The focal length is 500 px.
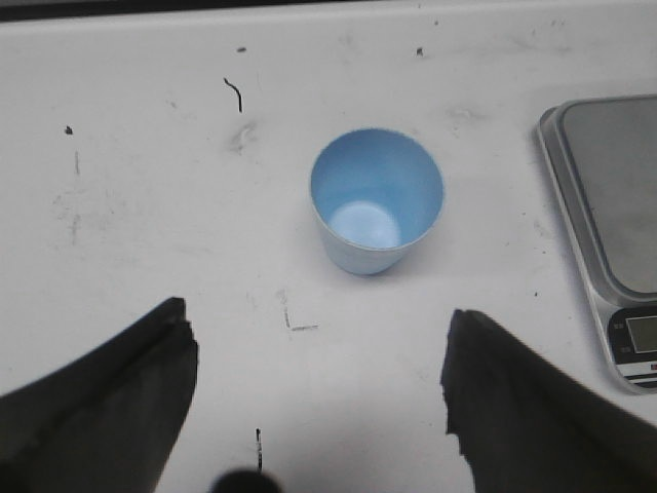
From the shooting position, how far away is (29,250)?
1.116 feet

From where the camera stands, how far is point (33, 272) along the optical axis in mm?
334

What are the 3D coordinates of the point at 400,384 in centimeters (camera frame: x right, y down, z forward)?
(4.5, 10.0, 31.6)

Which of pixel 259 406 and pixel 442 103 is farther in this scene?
pixel 442 103

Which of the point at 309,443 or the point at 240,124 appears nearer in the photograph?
the point at 309,443

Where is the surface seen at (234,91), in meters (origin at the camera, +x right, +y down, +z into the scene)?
(-0.075, -0.104, 0.397)

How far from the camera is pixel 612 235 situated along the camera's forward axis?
31.9 cm

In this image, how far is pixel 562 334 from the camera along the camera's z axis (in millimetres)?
331

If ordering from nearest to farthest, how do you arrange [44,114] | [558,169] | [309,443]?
[309,443], [558,169], [44,114]

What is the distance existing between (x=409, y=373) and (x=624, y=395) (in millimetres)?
135

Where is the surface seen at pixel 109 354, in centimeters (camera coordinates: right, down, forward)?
(-3.8, 2.2, 8.7)

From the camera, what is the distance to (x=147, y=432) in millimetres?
90

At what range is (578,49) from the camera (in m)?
0.425

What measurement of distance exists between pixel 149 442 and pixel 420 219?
246 mm

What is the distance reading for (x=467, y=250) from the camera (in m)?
0.353

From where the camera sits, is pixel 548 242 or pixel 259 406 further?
pixel 548 242

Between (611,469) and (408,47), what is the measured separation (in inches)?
15.70

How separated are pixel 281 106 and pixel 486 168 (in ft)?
0.536

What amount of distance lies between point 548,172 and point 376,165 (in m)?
0.131

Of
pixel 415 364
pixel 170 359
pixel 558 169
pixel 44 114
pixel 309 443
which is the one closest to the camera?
pixel 170 359

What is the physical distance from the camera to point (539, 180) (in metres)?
0.375

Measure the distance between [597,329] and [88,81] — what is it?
0.405 metres

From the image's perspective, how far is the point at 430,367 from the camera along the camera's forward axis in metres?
0.320
